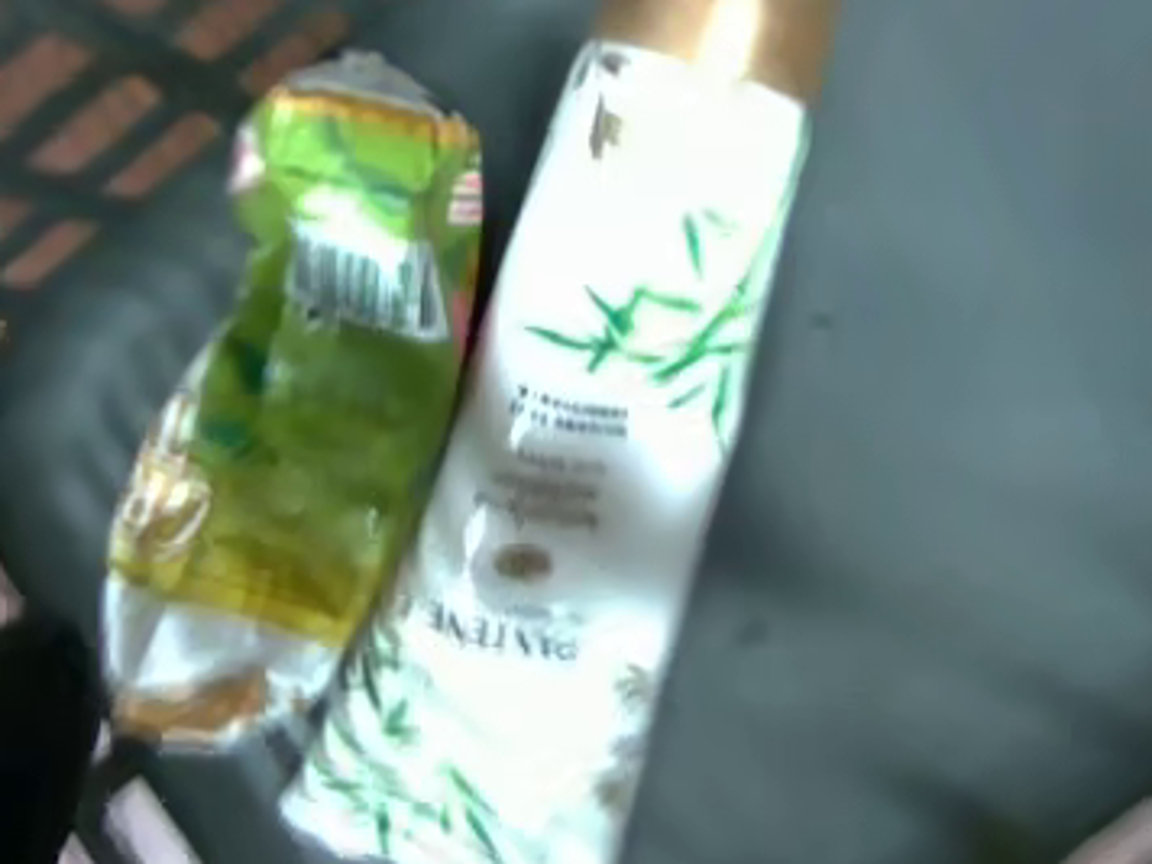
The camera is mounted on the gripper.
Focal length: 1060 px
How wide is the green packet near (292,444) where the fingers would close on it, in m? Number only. 0.048
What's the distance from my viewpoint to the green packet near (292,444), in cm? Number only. 19.2
